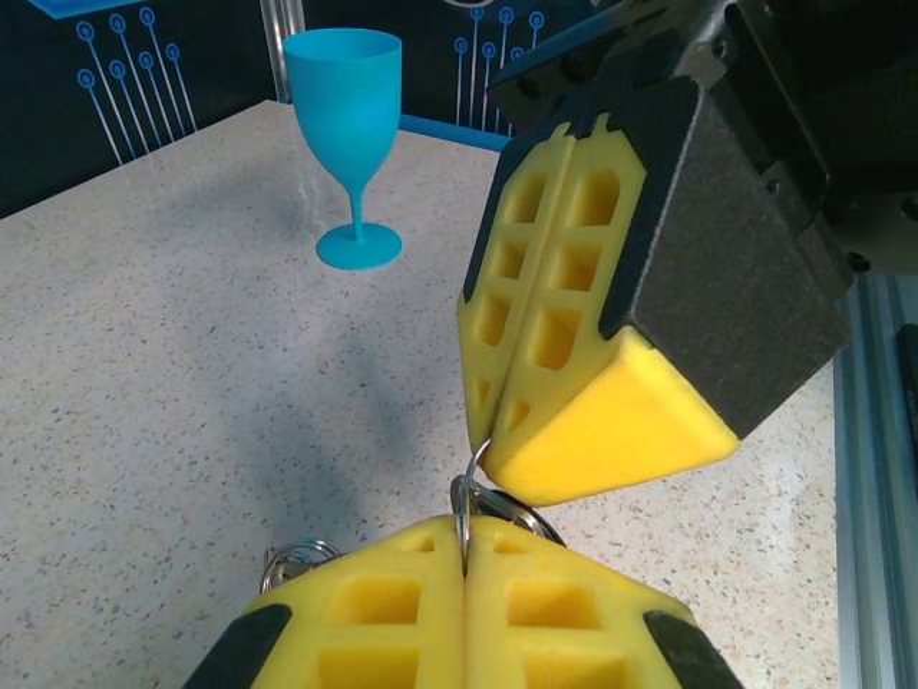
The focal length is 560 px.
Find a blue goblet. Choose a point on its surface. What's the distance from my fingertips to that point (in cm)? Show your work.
Where the fingertips would meet: at (466, 549), depth ≈ 9.3 cm
Blue goblet: at (342, 71), depth ≈ 35.8 cm
Ahead = object depth - fingertip depth = 35.8 - 9.3 = 26.5 cm
Right of the fingertips ≈ -7.7 cm
Down from the fingertips ≈ -21.0 cm
Distance = √(ahead² + right² + down²) = √(26.5² + (-7.7)² + (-21.0)²) = 34.7 cm
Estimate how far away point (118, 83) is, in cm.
58.2
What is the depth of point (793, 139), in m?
0.094
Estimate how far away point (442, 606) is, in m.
0.065
